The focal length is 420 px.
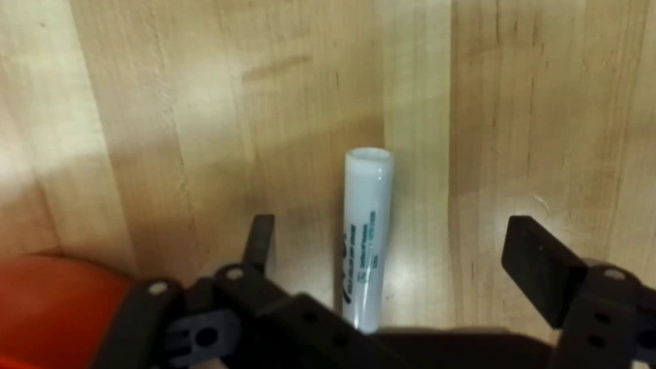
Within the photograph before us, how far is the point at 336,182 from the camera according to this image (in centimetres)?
17.3

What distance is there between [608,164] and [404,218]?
91 mm

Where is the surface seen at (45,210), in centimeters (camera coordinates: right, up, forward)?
(-11.1, -1.0, 16.1)

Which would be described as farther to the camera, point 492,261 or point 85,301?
point 492,261

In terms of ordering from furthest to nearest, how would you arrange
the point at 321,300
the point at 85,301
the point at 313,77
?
the point at 321,300
the point at 313,77
the point at 85,301

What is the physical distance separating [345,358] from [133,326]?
0.05 metres

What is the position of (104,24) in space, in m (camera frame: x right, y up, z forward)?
(-0.078, 0.056, 0.144)

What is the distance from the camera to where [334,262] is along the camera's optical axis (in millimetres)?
184

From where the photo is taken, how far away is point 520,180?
18.3cm

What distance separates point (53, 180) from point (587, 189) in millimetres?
221

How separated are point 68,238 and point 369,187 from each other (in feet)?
0.40

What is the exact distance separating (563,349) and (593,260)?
0.472 feet

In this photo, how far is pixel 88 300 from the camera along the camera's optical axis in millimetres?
136

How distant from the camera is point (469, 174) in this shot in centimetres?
17.9

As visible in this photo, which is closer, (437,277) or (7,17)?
(7,17)

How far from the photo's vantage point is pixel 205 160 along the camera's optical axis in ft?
0.54

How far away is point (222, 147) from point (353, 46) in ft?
0.21

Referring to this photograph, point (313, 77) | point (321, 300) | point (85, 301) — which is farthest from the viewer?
point (321, 300)

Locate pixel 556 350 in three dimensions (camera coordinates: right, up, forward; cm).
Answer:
(4.3, -3.1, 8.1)

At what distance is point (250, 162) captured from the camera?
0.17 meters

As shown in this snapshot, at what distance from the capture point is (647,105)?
0.18 metres

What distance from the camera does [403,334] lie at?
0.313ft
